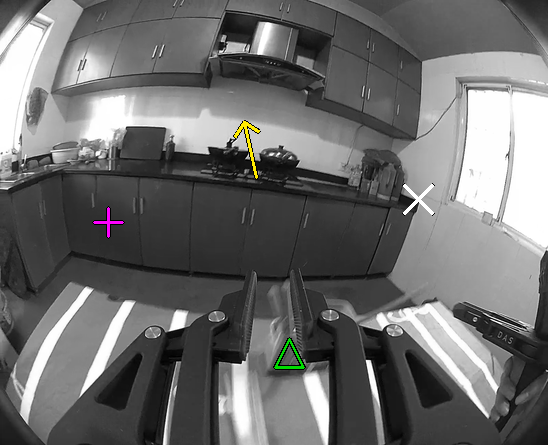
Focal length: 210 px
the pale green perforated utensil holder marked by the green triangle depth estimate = 0.28 m.
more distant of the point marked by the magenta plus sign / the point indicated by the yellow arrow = The point indicated by the yellow arrow.
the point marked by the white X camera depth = 1.66 m.
